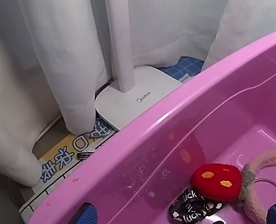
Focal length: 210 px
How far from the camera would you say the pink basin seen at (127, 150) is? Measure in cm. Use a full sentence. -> In camera coordinates, the pink basin seen at (127, 150) has a depth of 11.9 centimeters.
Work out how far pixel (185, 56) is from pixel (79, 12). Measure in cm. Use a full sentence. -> Pixel (79, 12) lies at a distance from pixel (185, 56) of about 27.4 centimeters.
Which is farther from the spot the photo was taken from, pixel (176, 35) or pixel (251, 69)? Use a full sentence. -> Measured from the camera, the farther of pixel (176, 35) and pixel (251, 69) is pixel (176, 35).
